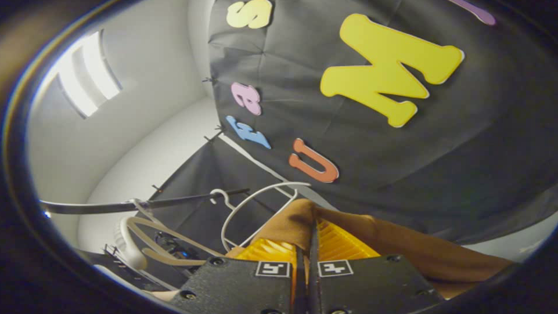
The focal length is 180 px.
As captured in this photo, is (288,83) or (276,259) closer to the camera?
(276,259)

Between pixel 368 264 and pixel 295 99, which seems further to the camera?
pixel 295 99

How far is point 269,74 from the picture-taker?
565 millimetres

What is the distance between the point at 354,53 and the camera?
327 millimetres

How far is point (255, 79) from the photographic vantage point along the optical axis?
0.619 metres

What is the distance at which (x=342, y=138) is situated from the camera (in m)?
0.575

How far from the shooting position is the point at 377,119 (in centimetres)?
44.7

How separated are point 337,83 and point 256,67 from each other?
1.034 ft

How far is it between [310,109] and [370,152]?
266 millimetres

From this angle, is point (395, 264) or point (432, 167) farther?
point (432, 167)

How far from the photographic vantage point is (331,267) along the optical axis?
2.43 inches

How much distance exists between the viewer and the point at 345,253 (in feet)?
0.261

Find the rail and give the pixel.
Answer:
[131, 206]

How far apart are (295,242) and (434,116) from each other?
1.584 ft

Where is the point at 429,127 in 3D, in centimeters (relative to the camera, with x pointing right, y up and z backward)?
(41.0, 10.3, -34.1)

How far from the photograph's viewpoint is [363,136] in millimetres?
521

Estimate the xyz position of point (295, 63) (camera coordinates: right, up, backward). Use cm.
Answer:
(4.0, 33.0, -46.8)

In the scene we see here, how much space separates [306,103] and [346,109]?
14.1 centimetres
